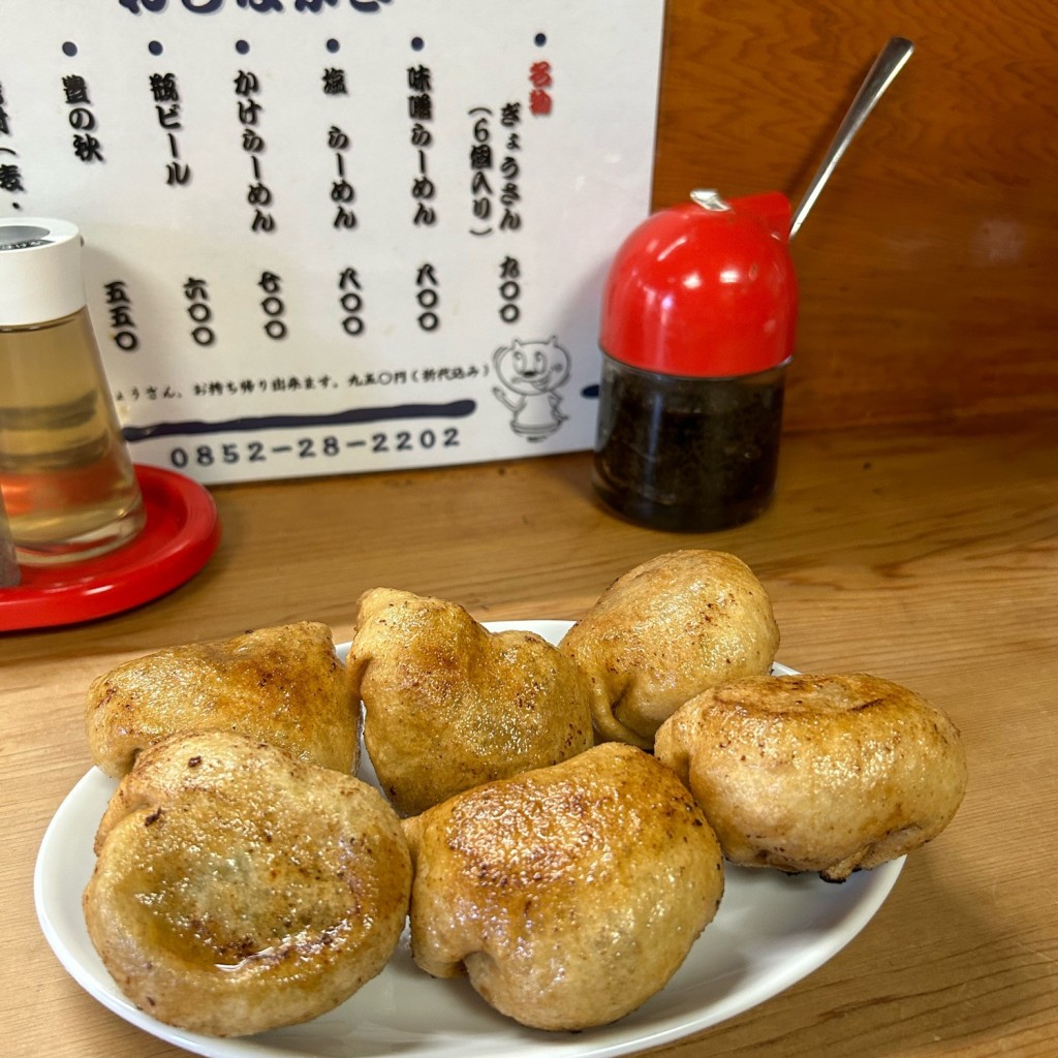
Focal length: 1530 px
Prompt: What gripper opening do I need for the red plastic cap at (x=705, y=289) (centimeters)? No need to be exact.
Response: 7 cm

Prompt: will need to grip the browned dumpling at (x=246, y=883), how wide is it
Answer in centimeters. No need to be exact.
Response: 7 cm

Prompt: How broad is the dark sauce in jar at (x=688, y=446) (centimeters)? No need to be exact.
Response: 6 cm

Prompt: Pick the farther one: the browned dumpling at (x=246, y=883) or the red plastic cap at (x=705, y=289).
Response: the red plastic cap

Prompt: Figure out the length of the condiment jar at (x=697, y=362). Answer in centimeters. No need to be exact.
Response: 11 cm

Prompt: Set the gripper width for the condiment jar at (x=697, y=362): how wide is it (centimeters)? No need to be exact.
Response: 6 cm

